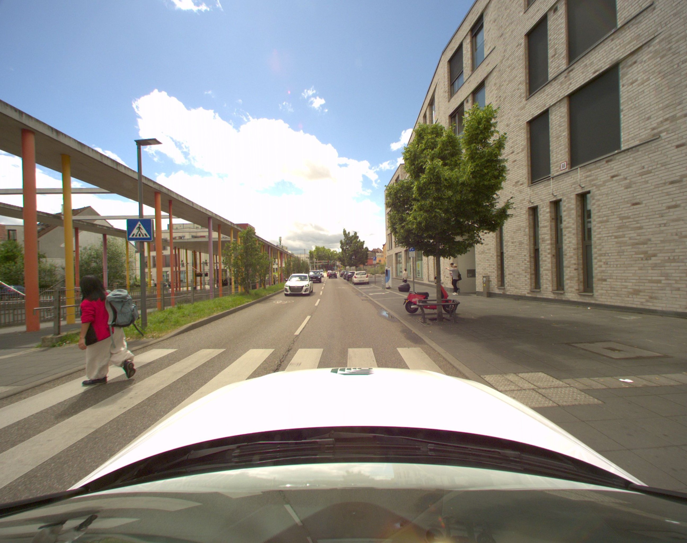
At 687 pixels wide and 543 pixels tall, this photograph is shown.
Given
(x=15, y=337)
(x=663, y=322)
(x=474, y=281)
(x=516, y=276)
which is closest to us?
(x=663, y=322)

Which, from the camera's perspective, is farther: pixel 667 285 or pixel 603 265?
pixel 603 265

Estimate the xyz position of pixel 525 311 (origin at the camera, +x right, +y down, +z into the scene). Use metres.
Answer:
(5.73, 1.31, 8.31)

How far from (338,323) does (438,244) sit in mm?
3893

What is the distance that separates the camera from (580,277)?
8510 mm

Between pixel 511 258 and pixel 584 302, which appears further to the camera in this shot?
pixel 511 258

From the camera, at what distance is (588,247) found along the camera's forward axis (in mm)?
8403

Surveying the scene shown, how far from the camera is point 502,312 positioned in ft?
27.5

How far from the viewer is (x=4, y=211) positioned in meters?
16.5

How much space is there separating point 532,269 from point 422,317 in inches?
219

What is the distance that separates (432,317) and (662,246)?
19.4ft

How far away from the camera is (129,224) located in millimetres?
6824

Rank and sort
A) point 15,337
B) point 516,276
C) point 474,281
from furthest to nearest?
point 474,281 > point 516,276 > point 15,337

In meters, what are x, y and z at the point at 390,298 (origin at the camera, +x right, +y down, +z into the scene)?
(2.31, 1.54, 14.19)

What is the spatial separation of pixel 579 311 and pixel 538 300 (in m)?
2.32

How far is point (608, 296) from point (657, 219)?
2.33 m

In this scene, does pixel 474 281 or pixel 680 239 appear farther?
pixel 474 281

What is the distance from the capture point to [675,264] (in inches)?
247

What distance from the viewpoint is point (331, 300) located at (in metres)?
14.2

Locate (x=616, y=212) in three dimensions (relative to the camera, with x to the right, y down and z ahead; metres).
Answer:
(7.74, -1.63, 7.41)

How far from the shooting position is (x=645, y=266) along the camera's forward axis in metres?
6.83

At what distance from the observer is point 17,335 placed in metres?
7.51

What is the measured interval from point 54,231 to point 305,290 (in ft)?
145
